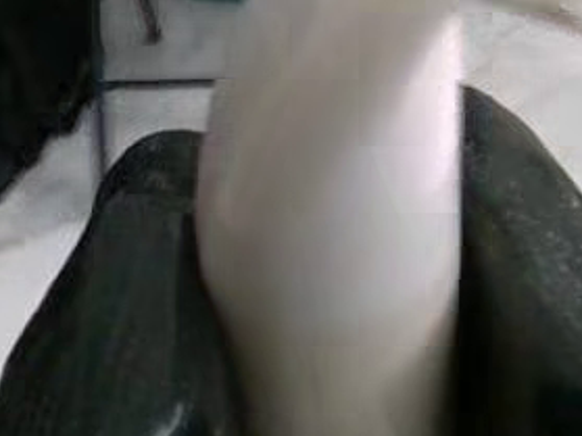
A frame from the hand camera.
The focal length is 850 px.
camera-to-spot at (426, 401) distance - 7.1 cm.
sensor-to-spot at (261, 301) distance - 6.5 cm.
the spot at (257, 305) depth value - 6.5 cm.
